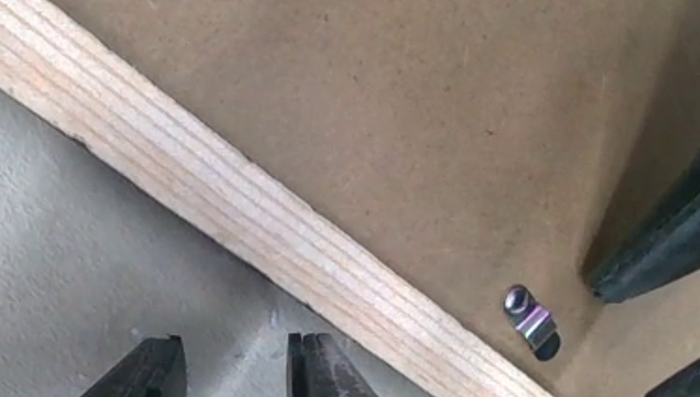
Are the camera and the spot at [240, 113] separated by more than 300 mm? No.
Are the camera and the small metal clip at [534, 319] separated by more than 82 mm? Yes.
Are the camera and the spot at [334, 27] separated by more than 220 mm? No.
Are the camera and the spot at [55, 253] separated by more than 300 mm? No.
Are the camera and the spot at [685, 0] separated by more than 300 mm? No.
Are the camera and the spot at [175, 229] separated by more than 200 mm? No.
